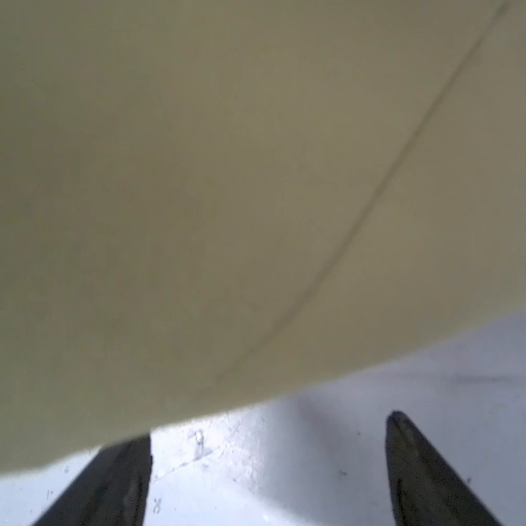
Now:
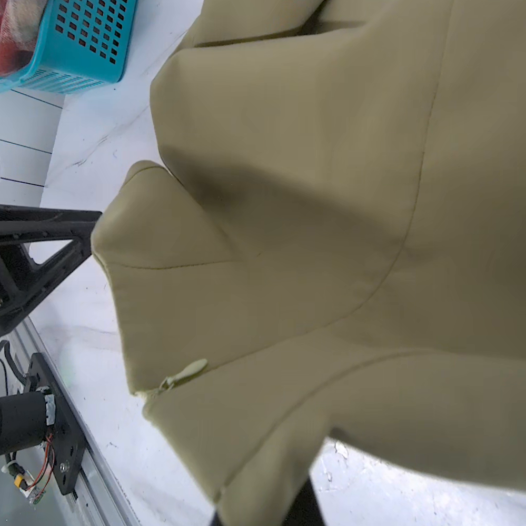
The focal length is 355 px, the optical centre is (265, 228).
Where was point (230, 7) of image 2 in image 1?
out of view
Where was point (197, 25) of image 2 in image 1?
out of view
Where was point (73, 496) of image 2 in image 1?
out of view
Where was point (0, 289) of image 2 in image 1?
moved
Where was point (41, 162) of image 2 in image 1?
out of view
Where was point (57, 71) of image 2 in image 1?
out of view
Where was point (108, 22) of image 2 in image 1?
out of view
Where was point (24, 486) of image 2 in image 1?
out of view
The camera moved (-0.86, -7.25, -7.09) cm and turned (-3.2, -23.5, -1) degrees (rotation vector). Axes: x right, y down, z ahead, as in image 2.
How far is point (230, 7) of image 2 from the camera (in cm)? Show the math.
Match in image 1: out of view, so can't triangulate
Estimated depth ≈ 21.8 cm
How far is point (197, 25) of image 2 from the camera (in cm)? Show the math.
Match in image 1: out of view, so can't triangulate
Estimated depth ≈ 23.2 cm
